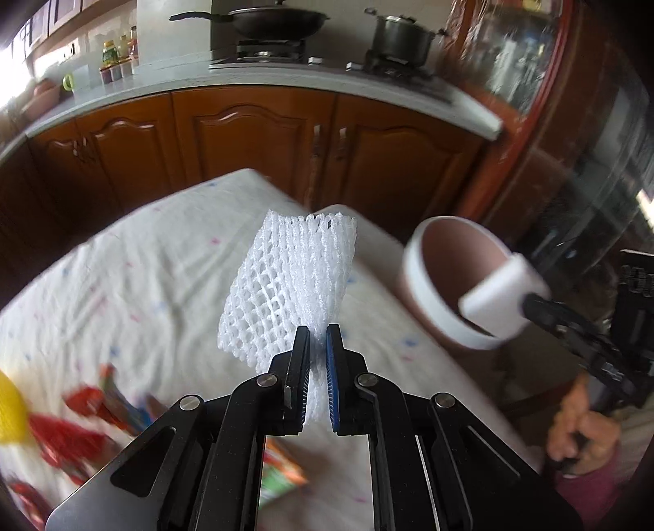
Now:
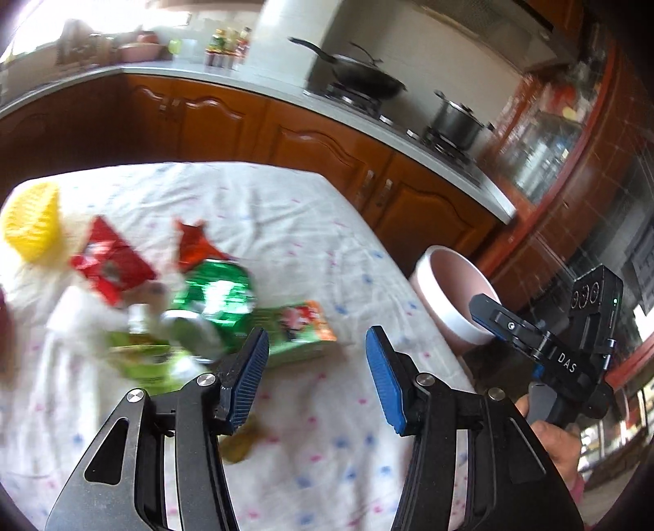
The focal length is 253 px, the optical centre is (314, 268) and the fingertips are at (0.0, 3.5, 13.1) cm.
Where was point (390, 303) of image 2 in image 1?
[376, 356]
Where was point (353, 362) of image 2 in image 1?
[341, 466]
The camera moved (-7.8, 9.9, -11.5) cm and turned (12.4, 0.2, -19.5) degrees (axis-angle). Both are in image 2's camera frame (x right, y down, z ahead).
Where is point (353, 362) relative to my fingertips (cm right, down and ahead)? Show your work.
In image 1: (341, 466)
Lens distortion: too large to triangulate
Estimated depth ≈ 23.7 cm
Right of the camera ≈ 3.8 cm
Down from the camera ≈ 9.3 cm
From the fingertips = (right, down, depth) - fingertips = (3.8, 9.3, 23.7) - (0.0, 3.5, 13.1) = (3.8, 5.8, 10.6) cm
Is that point where the fingertips would close? no
